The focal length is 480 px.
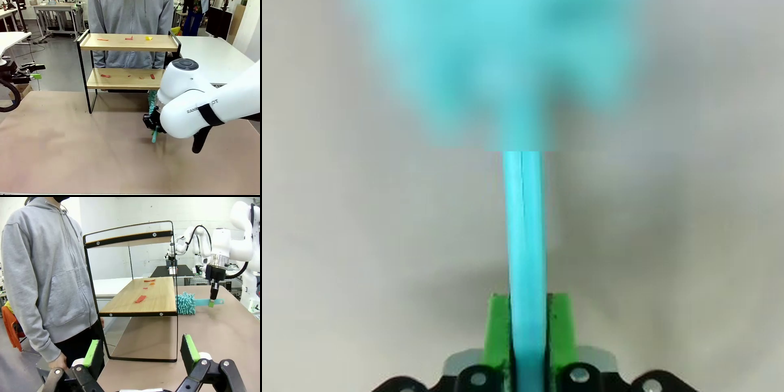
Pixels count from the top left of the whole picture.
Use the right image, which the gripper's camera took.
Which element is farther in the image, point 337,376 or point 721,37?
point 337,376

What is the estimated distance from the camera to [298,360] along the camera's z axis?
235 millimetres

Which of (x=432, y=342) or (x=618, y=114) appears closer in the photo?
(x=618, y=114)

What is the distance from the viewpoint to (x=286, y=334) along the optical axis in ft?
0.761

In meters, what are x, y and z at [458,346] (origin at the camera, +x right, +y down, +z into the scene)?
(-0.030, 0.071, 0.214)

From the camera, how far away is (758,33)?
0.161 meters

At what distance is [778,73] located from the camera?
16.4 centimetres

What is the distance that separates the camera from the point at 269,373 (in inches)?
9.55

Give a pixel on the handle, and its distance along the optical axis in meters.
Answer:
(523,238), 0.122 meters

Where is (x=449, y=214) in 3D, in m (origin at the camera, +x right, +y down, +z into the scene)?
(-0.031, 0.008, 0.199)

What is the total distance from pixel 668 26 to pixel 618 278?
103 mm

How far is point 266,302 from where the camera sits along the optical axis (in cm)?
22.9

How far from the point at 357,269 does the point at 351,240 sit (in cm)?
1.4

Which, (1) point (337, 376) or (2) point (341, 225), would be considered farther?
(1) point (337, 376)

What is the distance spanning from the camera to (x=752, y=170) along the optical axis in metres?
0.174

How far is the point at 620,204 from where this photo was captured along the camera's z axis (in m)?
0.186

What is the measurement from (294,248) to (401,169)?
75 millimetres

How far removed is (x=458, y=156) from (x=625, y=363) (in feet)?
0.386
